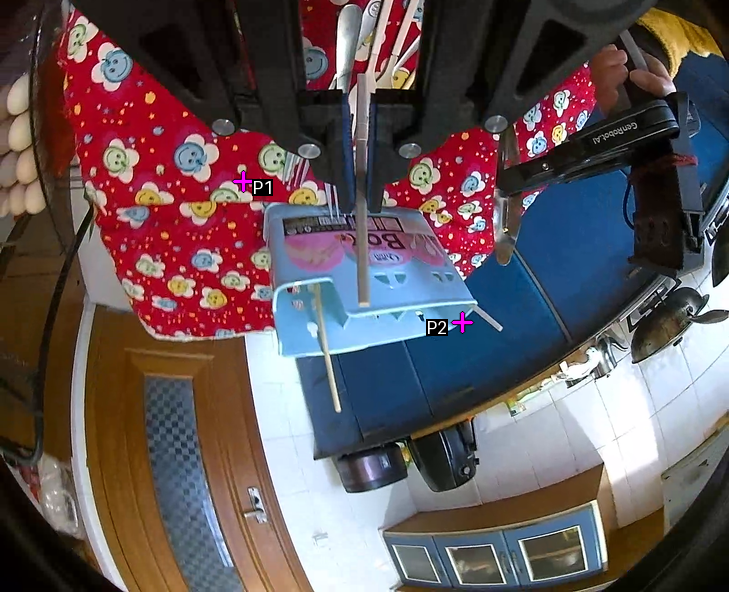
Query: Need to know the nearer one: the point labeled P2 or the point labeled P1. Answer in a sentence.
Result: Looking at the point labeled P2 and the point labeled P1, the camera sits closer to the point labeled P1.
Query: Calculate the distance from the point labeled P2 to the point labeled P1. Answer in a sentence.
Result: In the real scene, the point labeled P2 and the point labeled P1 are separated by 27.5 inches, point to point.
